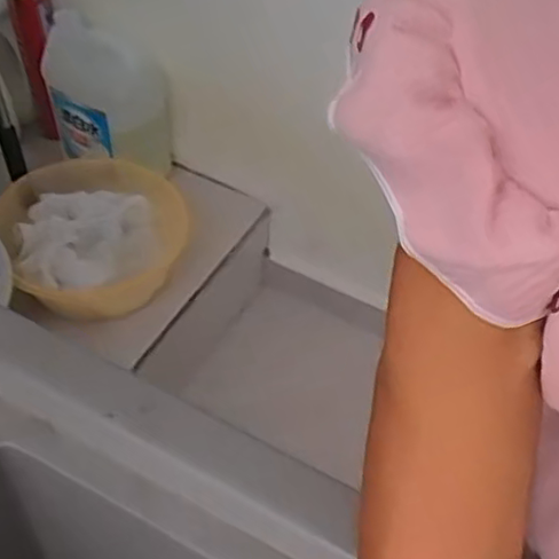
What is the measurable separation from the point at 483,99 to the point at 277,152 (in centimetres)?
109.8

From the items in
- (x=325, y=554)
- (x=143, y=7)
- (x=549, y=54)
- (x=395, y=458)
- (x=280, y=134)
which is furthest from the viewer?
(x=280, y=134)

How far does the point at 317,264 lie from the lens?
1343 mm

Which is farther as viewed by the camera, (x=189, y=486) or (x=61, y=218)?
(x=61, y=218)

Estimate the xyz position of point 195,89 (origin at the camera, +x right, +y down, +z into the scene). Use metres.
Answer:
(-0.134, -0.301, 1.204)

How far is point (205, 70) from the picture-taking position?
119.0cm

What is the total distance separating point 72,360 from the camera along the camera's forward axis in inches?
14.51

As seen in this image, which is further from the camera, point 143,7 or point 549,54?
point 143,7

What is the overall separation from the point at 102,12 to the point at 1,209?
0.331 m

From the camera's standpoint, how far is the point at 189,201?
1.229m

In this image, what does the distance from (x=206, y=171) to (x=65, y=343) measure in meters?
0.935

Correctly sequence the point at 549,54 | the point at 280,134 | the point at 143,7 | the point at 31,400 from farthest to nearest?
the point at 280,134 > the point at 143,7 > the point at 31,400 > the point at 549,54

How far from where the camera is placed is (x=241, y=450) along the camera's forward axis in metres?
0.348

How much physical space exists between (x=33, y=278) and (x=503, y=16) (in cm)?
94.4

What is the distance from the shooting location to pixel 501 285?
0.616 feet

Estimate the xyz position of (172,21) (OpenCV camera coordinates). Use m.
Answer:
(-0.161, -0.387, 1.148)

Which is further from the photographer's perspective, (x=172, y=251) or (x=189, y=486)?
(x=172, y=251)

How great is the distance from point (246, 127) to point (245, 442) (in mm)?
950

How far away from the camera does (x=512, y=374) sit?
8.76 inches

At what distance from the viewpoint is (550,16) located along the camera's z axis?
0.549ft

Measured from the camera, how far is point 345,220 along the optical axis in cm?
132.7

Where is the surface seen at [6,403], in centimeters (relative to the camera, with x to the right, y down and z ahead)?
(-13.6, 6.2, 36.3)
